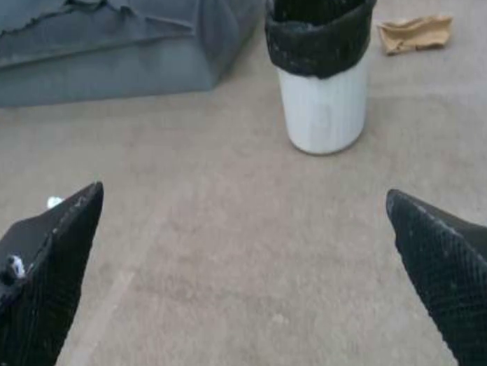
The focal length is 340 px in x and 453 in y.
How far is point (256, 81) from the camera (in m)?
1.207
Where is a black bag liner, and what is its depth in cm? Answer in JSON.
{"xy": [339, 22], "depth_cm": 67.5}
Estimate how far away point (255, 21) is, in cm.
154.0
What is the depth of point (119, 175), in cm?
105.6
